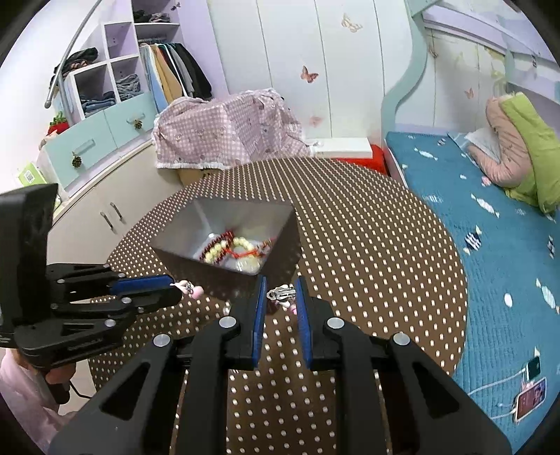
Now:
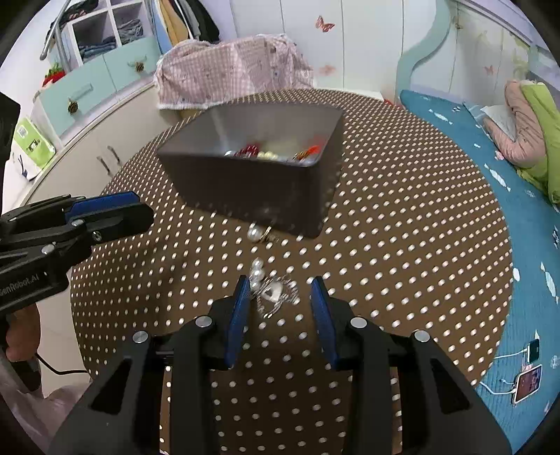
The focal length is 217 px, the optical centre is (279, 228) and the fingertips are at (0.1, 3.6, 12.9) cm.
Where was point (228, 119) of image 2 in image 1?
[208, 208]
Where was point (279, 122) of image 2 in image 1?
[248, 212]
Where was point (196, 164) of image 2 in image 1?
[180, 259]
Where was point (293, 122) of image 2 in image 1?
[259, 213]
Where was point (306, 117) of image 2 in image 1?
[268, 210]
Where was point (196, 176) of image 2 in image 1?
[182, 267]
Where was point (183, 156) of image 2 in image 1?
[169, 253]
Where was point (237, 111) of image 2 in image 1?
[215, 203]
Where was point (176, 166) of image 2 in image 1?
[166, 256]
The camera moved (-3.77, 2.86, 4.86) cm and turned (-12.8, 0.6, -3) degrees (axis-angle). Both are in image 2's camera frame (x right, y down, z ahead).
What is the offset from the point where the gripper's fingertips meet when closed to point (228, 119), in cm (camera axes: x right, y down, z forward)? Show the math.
Same point in image 1: (208, 208)
Lens distortion: too large to triangulate
Estimated depth ≈ 21.2 cm
Right of the camera ≈ -5.7 cm
Down from the camera ≈ -11.9 cm
From the fingertips = (right, down, depth) − fingertips = (-5.7, -11.9, 21.2) − (0.1, 3.6, 12.9) = (-5.8, -15.5, 8.3) cm
If I closed now, would that point be between the fingertips? no
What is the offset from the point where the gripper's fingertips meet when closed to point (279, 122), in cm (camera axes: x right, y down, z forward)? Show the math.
Same point in image 1: (248, 212)
Lens distortion: too large to triangulate
Estimated depth ≈ 19.4 cm
Right of the camera ≈ -0.1 cm
Down from the camera ≈ -10.3 cm
From the fingertips = (right, down, depth) − fingertips = (-0.1, -10.3, 19.4) − (0.1, 3.6, 12.9) = (-0.2, -13.9, 6.5) cm
If I closed now, would that point be between the fingertips? no
